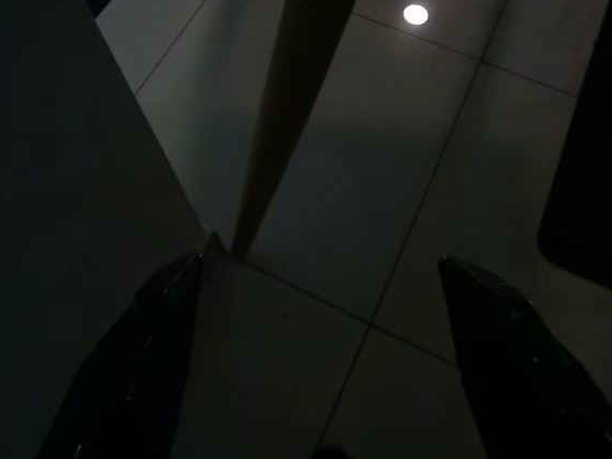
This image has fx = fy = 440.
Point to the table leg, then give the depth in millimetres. (290, 101), 383 mm
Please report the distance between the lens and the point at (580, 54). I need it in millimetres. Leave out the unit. 894
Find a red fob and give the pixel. Not visible.
